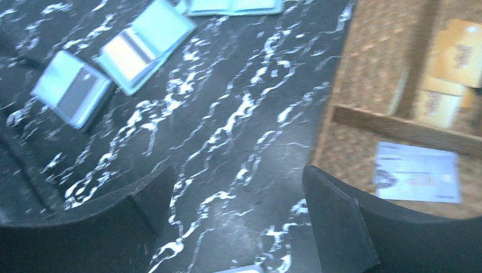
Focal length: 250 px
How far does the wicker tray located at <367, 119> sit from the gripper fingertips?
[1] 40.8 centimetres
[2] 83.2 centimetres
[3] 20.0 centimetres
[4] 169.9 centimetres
3
